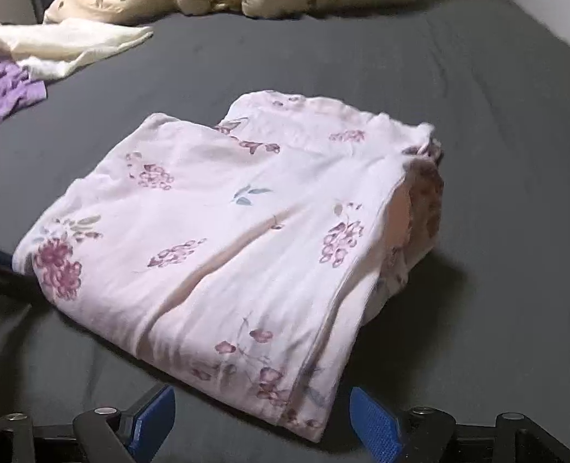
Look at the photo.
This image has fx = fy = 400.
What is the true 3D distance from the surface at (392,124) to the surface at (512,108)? 20.7 cm
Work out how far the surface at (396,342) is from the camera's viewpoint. 22.5 cm
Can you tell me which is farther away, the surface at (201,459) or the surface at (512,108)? the surface at (512,108)
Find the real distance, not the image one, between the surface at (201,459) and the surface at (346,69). 48.7 cm
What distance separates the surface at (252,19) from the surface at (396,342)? 69.3 cm
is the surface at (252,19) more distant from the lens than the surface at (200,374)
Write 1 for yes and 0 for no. 1
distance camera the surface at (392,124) 38.6 cm
